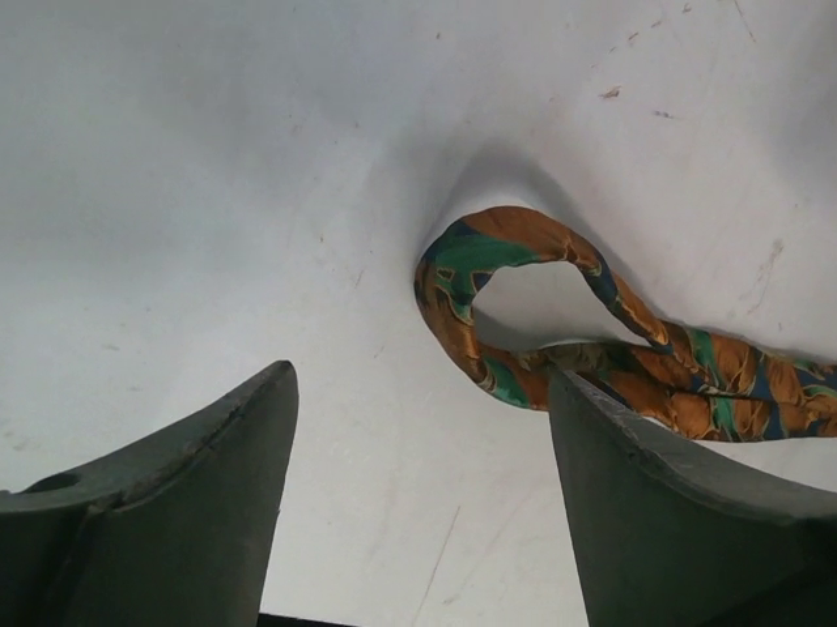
The lateral correction needed for the fabric at column 730, row 392 is to the right.
